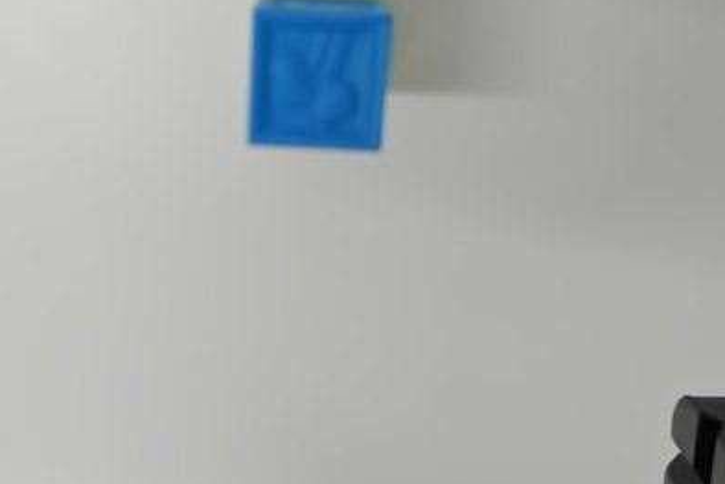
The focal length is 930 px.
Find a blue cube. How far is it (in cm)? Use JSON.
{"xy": [319, 46], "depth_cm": 35.8}
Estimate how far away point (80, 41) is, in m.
0.461
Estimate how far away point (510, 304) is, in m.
0.496
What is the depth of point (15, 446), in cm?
52.4
